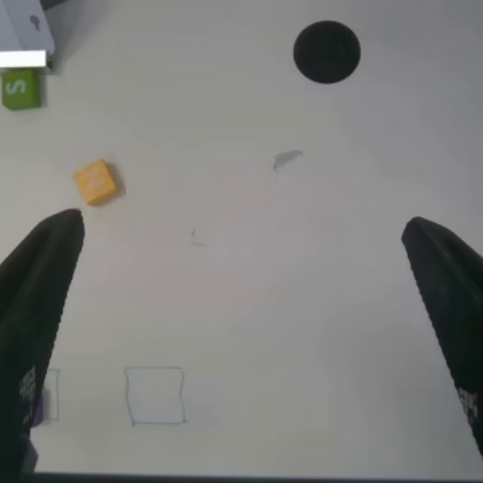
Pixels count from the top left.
- Hey, can you tell me if the square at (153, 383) is wider than 2 cm? (yes/no)
- yes
- Is it left or right that the square needs to move in order to be horizontally centred in the image?
- right
